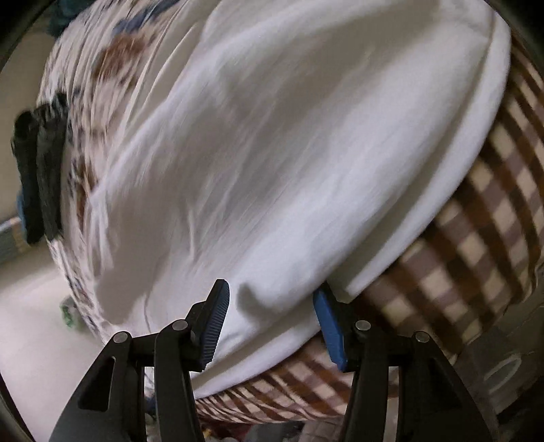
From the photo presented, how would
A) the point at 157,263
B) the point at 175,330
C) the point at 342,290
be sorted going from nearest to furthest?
the point at 175,330 → the point at 342,290 → the point at 157,263

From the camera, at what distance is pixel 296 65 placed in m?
0.084

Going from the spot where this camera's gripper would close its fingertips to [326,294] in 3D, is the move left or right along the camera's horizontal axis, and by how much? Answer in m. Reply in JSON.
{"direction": "right", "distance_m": 0.025}

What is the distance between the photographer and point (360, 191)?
0.088 meters

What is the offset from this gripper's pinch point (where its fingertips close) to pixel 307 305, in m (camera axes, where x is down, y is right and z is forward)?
(0.006, 0.018, -0.014)

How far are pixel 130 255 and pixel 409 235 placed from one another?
0.693ft

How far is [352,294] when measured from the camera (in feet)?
0.341

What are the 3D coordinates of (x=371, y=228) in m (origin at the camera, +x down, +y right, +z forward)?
(-0.002, 0.047, 0.094)

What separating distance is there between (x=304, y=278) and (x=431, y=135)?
9.9cm

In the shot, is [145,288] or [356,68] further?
[145,288]

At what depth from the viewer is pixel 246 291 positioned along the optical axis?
12.3cm

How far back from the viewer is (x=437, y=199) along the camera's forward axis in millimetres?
78

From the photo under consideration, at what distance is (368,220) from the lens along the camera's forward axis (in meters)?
0.091

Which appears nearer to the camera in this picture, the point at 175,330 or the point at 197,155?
the point at 175,330

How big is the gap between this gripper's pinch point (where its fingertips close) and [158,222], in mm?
98

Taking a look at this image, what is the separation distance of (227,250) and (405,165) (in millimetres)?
108

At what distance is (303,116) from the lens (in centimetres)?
9.5

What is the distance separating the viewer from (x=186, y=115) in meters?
0.111

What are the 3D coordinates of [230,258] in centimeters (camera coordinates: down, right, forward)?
(1.6, -2.7, 12.6)

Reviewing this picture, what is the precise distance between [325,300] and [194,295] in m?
0.097

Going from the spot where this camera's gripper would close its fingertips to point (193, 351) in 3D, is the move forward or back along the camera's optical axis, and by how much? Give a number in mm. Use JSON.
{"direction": "back", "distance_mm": 63}

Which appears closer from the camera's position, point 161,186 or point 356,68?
point 356,68

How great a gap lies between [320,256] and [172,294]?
0.410 ft

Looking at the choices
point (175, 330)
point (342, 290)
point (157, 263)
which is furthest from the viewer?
point (157, 263)

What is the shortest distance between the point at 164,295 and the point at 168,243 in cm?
5.1

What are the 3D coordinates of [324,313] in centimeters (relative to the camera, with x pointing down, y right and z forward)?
(3.9, 2.4, 9.4)

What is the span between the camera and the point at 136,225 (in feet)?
0.486
